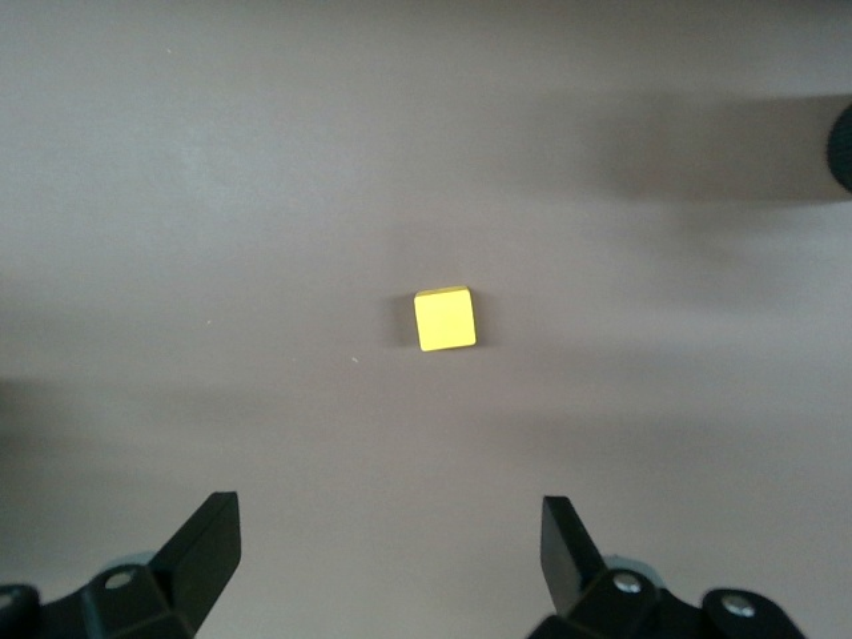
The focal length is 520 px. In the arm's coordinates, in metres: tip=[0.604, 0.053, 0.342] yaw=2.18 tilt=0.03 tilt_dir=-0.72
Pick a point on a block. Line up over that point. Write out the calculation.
Block: pixel (442, 321)
Going straight down, the gripper lands at: (423, 347)
Error right in the picture ≈ 0.017 m
Error up in the picture ≈ 0.024 m
Picture right, in the arm's axes = (cos(yaw), sin(yaw)) = (cos(2.18), sin(2.18)) = (-0.572, 0.820)
Picture up, in the arm's axes = (-sin(yaw), cos(yaw)) = (-0.820, -0.572)
Move = error right · picture right + error up · picture up = 0.017 · (-0.572, 0.820) + 0.024 · (-0.820, -0.572) = (-0.029, 0.000) m
Target = tip + move = (0.604, 0.053) + (-0.029, 0.000) = (0.575, 0.053) m
Length of the move = √((-0.029)² + 0.000²) = 0.029 m
Lined up before the move (within 0.02 m)? 0.029 ≥ 0.02, so no
